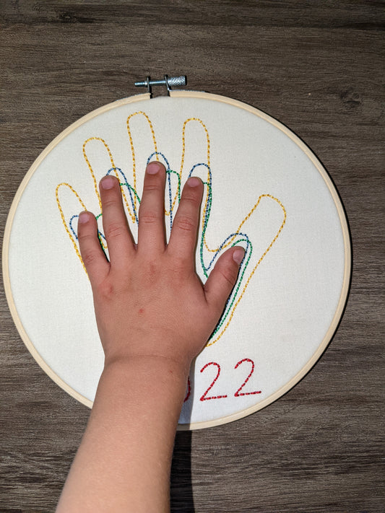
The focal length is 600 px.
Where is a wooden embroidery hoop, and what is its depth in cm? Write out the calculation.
Pixel: (237, 105)
Edges: (9, 221), (349, 278)
Size in pixels = √((349 − 9)² + (278 − 221)²) = 345 px
Real size ≈ 20.9 cm
Depth = focal length × real size / size in pixels = 600 × 20.9 / 345 = 36.3 cm
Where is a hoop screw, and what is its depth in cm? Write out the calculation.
Pixel: (163, 82)
Edges: (135, 84), (186, 80)
Size in pixels = √((186 − 135)² + (84 − 80)²) = 51 px
Real size ≈ 3.2 cm
Depth = focal length × real size / size in pixels = 600 × 3.2 / 51 = 37.6 cm
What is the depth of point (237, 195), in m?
0.357
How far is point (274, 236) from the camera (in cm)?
35.7
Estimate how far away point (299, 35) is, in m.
0.425
